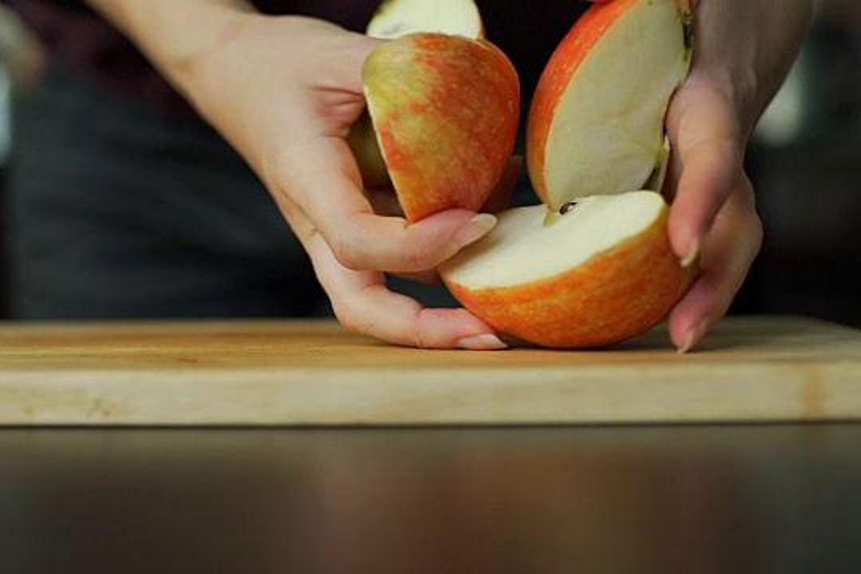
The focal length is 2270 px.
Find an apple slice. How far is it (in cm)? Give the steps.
Position in the image: (573, 271)
Endpoints: (448, 287), (694, 268)
Size in the image = sqrt((694 - 448)^2 + (287 - 268)^2) = 247 px
Physical size ≈ 7.3 cm
Depth = focal length * physical size / size in the image = 2270 * 7.3 / 247 = 67.1 cm
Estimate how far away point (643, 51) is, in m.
0.698
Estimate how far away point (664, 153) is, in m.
0.709
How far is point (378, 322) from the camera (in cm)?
71.4
